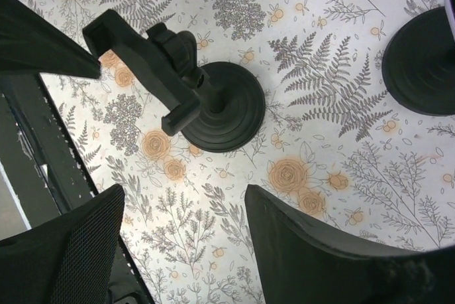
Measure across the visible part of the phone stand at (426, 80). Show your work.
Physical span ≈ 10.2 cm
Edge pixels: (406, 23), (438, 114)
Span in pixels = √((438 − 406)² + (114 − 23)²) = 96 px
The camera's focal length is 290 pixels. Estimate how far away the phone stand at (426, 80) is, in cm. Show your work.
Distance from the camera = focal length × physical span / span in pixels = 290 × 10.2 / 96 = 30.8 cm
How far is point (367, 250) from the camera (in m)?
0.065
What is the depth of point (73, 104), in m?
0.417
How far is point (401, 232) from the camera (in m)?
0.312
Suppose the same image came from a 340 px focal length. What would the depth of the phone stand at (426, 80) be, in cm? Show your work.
Distance from the camera = focal length × physical span / span in pixels = 340 × 10.2 / 96 = 36.1 cm
